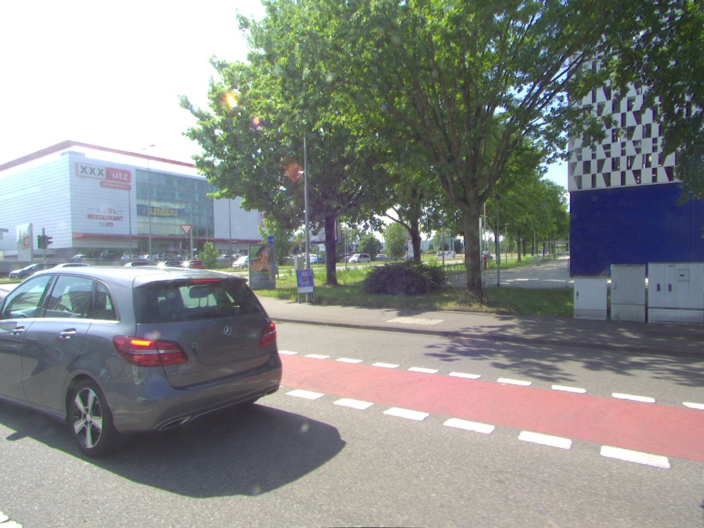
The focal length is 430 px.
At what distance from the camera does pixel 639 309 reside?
10617mm

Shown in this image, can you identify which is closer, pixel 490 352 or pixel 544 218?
pixel 490 352

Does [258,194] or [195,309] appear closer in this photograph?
[195,309]

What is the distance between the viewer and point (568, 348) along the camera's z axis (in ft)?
28.1

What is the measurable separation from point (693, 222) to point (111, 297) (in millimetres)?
26411

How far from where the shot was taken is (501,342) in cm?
921

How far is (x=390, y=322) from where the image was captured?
1195 cm

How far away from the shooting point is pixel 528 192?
53.7 meters

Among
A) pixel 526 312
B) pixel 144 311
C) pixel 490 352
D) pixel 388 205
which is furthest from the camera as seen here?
pixel 388 205

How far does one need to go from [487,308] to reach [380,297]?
15.6 feet

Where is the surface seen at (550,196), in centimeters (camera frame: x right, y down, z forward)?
(2839, -935, 6091)

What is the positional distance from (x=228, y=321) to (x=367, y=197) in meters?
20.6

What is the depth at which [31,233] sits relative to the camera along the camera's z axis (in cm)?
5183

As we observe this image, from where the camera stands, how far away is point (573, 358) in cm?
760

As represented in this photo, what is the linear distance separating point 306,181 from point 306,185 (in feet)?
0.87

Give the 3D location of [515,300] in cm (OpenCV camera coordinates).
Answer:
(534, 116, 1389)

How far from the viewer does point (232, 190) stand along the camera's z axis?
76.5ft

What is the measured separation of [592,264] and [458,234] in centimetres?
2323

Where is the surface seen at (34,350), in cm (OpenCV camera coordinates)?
(-291, 77, 408)

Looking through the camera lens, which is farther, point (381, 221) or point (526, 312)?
point (381, 221)

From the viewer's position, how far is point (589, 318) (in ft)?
36.9

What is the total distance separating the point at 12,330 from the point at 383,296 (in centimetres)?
1408

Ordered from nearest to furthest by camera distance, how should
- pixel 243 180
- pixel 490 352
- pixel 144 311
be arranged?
pixel 144 311, pixel 490 352, pixel 243 180
